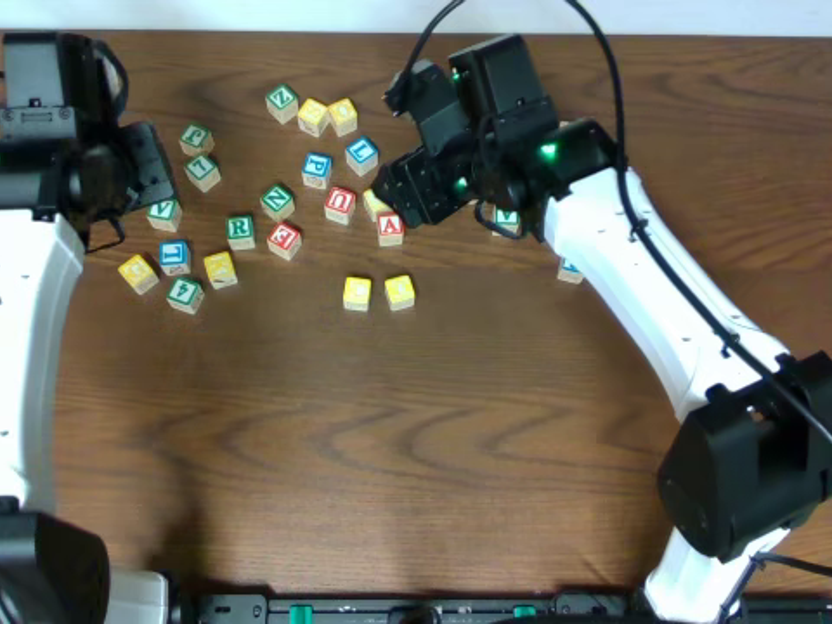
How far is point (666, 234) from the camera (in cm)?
51.7
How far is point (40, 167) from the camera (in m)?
0.48
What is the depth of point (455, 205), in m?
0.73
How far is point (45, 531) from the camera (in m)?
0.40
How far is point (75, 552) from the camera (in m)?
0.44
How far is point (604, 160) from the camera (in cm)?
55.3
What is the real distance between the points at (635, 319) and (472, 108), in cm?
22.1
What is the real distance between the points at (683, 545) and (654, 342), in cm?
18.0
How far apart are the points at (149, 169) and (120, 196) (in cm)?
4.6
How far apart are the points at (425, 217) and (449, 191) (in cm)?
3.2
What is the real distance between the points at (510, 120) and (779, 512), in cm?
32.7
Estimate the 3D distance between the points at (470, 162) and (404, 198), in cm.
7.8
